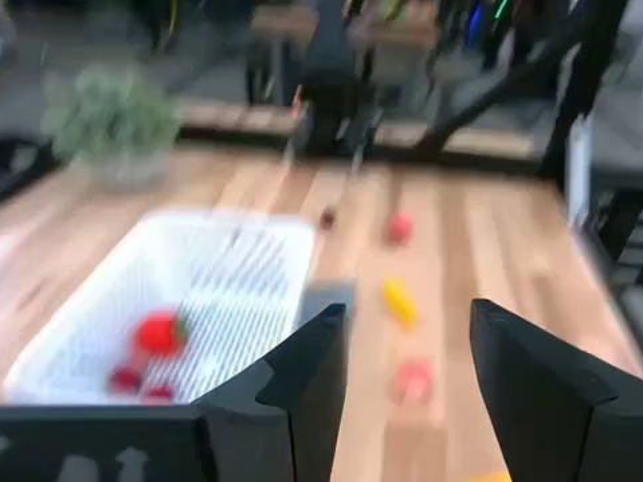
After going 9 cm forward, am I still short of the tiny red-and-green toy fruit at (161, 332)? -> Yes
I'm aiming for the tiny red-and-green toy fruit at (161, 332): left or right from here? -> Left
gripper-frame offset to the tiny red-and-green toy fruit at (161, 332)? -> Left: 17.3 cm; down: 12.6 cm; forward: 20.0 cm
